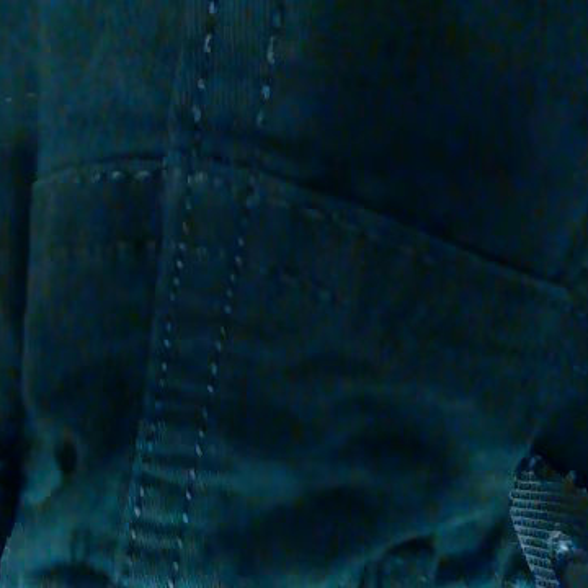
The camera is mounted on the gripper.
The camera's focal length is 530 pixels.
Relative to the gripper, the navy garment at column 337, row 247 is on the right.
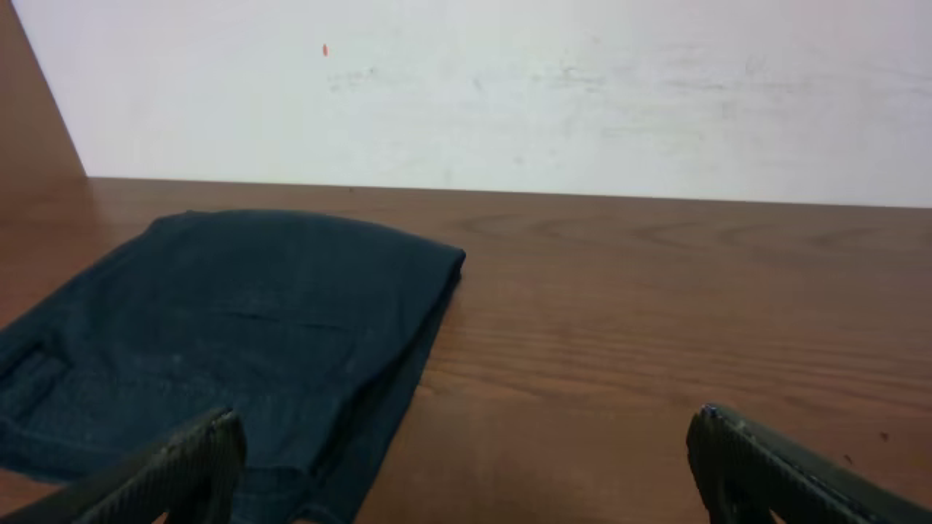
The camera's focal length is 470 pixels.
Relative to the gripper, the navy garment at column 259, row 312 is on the left.
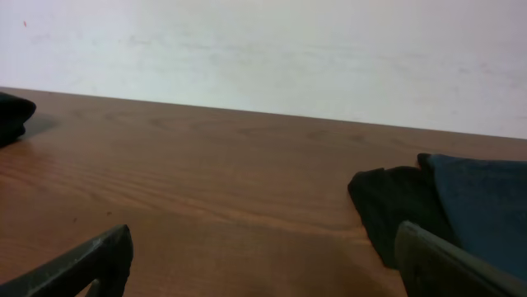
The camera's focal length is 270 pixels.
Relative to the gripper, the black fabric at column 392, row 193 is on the right.
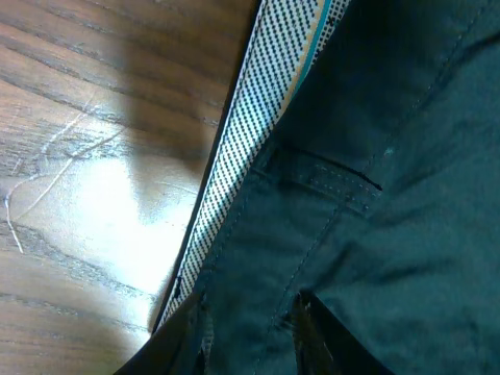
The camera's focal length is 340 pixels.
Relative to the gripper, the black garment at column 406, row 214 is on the right.
